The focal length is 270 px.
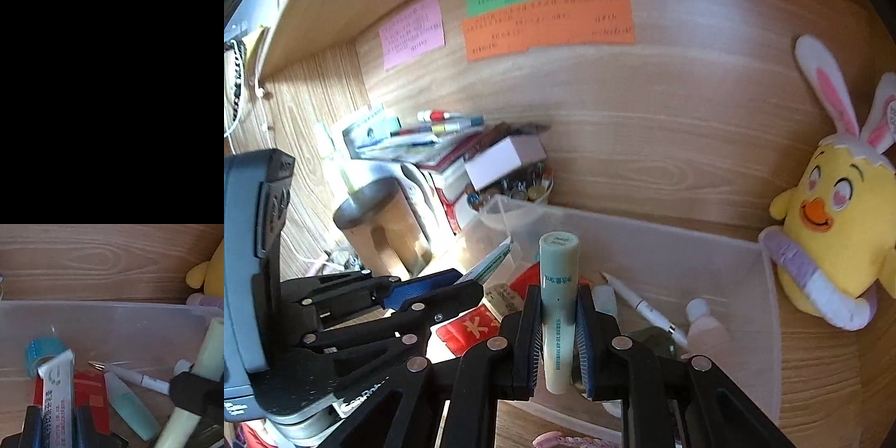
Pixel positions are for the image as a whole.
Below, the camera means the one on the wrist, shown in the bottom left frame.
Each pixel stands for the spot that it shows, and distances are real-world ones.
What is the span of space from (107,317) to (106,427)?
0.095 metres

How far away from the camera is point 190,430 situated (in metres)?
0.128

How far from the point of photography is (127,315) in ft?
0.763

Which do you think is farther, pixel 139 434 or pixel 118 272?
pixel 118 272

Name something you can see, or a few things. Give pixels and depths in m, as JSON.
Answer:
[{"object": "white pen", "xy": [131, 375], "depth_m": 0.253}, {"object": "pale green tube", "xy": [129, 409], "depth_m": 0.216}, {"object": "flat red packet", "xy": [95, 393], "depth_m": 0.194}]

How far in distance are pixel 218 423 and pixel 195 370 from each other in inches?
1.16

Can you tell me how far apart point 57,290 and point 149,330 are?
0.134m

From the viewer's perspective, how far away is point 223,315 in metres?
0.277

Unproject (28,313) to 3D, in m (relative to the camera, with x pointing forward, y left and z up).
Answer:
(0.194, 0.064, 0.017)

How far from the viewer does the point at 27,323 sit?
199 mm

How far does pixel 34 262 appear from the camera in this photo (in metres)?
0.289

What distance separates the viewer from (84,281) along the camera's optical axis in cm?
33.5

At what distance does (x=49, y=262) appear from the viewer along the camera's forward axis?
297 mm

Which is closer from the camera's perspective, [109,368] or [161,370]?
[109,368]

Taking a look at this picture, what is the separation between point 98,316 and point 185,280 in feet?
0.812

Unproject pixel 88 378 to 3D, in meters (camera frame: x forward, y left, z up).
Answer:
(0.205, 0.018, -0.033)

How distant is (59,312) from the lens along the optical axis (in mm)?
204

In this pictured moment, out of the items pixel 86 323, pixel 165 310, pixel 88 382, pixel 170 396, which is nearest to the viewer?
pixel 170 396
